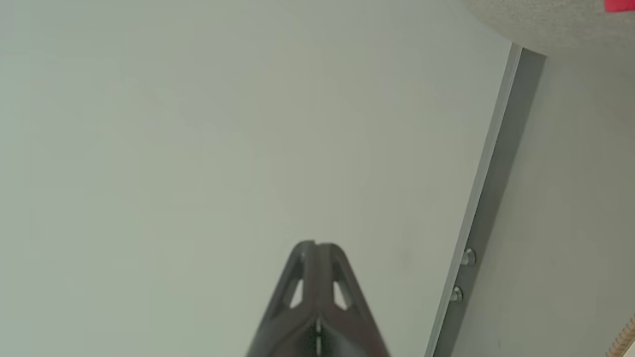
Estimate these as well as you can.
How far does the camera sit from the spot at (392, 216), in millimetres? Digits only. 753
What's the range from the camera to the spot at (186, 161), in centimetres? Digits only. 65.0
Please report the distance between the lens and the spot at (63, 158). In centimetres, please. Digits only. 61.2
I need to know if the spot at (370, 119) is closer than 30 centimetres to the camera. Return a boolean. False
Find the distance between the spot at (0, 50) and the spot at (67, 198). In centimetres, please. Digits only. 22.1
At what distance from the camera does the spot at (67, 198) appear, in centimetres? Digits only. 63.5
